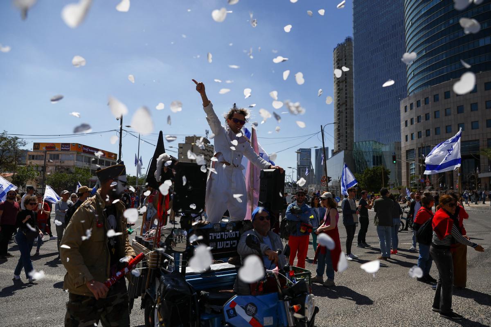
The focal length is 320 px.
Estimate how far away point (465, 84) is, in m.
2.285
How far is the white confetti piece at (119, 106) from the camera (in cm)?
297.9
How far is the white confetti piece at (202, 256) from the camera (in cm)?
317.4
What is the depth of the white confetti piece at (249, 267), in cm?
291.6
